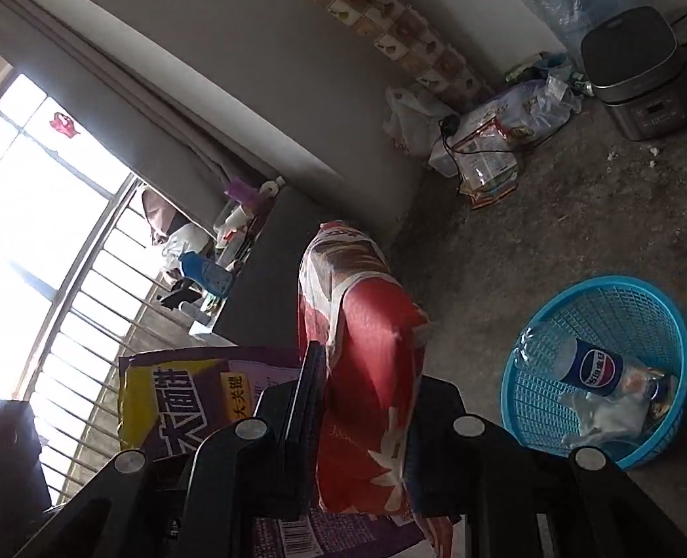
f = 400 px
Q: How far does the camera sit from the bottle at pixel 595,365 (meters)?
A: 0.43 metres
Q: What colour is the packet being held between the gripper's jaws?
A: Mostly red
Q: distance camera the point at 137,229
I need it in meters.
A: 2.35 metres
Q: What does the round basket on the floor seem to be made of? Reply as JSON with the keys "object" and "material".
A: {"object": "round basket", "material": "plastic"}
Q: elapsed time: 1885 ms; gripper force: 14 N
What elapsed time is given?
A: 1885 ms
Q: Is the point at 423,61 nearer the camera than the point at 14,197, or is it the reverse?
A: the point at 423,61
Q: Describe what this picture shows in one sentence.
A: A black gripper holds a red package in a room with a bare floor, a barred window, a blue basket containing an empty bottle, and some bags and a dark appliance by the wall.
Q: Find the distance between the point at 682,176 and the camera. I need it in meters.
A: 0.58 metres
